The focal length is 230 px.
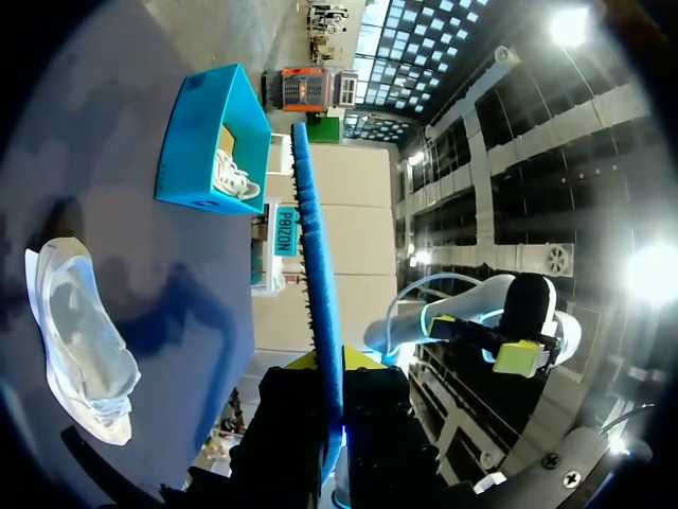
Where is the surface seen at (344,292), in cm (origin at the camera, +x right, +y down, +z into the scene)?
(8.0, 33.2, 229.1)

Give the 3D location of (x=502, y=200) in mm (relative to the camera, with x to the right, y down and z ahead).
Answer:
(3754, -1335, 3936)

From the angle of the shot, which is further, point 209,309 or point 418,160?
point 418,160

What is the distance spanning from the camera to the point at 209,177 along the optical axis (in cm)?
31.8

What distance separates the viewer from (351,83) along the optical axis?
259.6cm

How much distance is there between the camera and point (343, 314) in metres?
2.24

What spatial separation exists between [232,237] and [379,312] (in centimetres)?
183.3

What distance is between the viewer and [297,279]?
2061 mm

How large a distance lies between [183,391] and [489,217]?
5.77m

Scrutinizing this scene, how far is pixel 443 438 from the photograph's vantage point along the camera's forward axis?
443.1 centimetres

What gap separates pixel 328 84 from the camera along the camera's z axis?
104.85 inches

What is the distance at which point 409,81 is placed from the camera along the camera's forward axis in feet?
16.46

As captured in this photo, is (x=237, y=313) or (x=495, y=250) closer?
(x=237, y=313)

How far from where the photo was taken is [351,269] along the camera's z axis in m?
2.34

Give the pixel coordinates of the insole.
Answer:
[316,256]

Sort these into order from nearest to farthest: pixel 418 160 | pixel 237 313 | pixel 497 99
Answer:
pixel 237 313
pixel 497 99
pixel 418 160

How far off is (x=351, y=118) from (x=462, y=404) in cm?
951.0

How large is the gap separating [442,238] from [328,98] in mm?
4967
